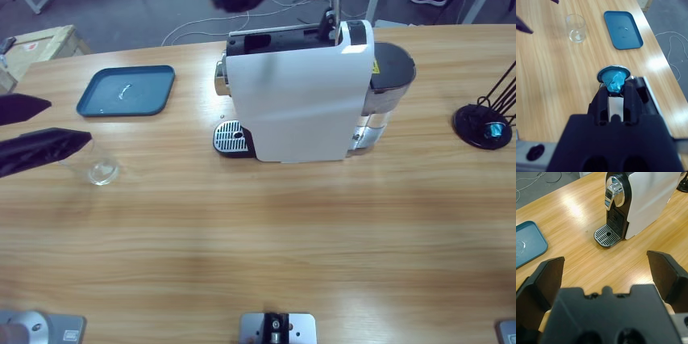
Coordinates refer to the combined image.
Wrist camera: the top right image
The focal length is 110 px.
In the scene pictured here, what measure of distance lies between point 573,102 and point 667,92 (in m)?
0.425

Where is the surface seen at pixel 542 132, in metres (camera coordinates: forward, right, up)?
(0.362, -0.190, -0.150)

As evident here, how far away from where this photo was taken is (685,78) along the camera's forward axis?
1.466m

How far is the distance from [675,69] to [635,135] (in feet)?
6.004

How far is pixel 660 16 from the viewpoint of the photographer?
72.84 inches

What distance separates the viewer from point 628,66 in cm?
49.6

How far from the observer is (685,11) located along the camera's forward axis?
2039 mm

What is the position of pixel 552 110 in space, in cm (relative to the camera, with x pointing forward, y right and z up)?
(38.9, -16.9, -8.4)

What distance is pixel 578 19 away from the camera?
1.570ft

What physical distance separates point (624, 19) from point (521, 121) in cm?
65.2

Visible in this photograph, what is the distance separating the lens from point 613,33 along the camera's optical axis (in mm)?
545

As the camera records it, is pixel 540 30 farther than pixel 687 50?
No

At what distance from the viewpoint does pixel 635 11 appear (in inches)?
24.69

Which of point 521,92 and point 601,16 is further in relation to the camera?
point 601,16

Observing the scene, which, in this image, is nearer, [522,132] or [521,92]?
[522,132]

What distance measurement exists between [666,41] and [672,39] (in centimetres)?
16.2

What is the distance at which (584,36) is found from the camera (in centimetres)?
49.2

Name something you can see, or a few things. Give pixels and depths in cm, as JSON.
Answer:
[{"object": "blue coffee capsule", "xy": [614, 81], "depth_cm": 10.3}]
